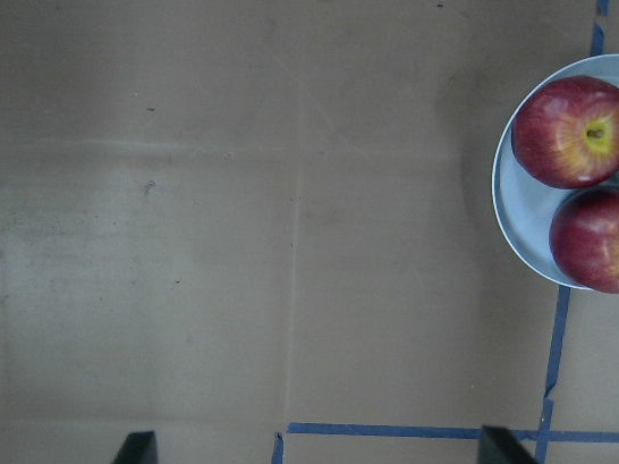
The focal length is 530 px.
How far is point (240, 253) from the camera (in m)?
0.441
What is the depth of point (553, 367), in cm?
46.1
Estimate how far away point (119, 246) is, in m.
0.438
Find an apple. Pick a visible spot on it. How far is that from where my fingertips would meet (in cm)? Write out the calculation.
Where the fingertips would meet: pixel (314, 441), depth ≈ 16.0 cm
Apple: pixel (574, 129), depth ≈ 35.6 cm
Ahead = object depth - fingertip depth = 35.6 - 16.0 = 19.6 cm
Right of the fingertips ≈ 19.0 cm
Down from the fingertips ≈ -14.0 cm
Distance = √(ahead² + right² + down²) = √(19.6² + 19.0² + (-14.0)²) = 30.7 cm
